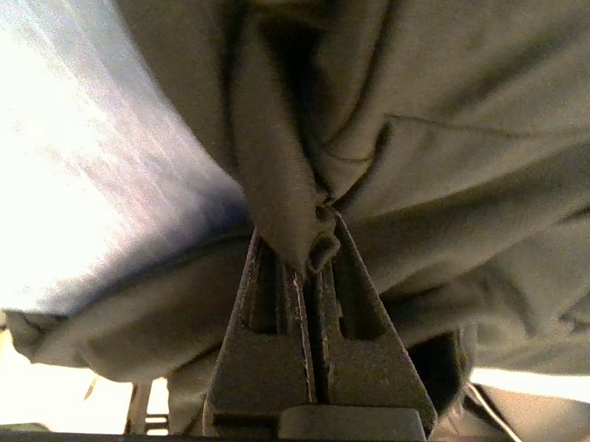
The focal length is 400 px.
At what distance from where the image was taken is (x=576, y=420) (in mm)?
1123

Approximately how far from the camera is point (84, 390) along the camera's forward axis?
2.184ft

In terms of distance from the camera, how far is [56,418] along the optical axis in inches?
25.94

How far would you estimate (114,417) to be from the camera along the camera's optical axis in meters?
0.70

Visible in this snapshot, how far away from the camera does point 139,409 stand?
656mm

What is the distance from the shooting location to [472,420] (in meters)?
1.37

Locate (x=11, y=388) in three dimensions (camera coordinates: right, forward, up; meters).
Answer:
(-0.453, 0.590, -0.270)

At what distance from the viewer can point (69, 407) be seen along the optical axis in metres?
0.67

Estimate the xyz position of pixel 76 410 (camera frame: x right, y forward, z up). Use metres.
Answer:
(-0.394, 0.675, -0.344)

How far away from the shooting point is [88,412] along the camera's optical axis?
68.2 centimetres

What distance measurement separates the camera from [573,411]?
1.14 meters
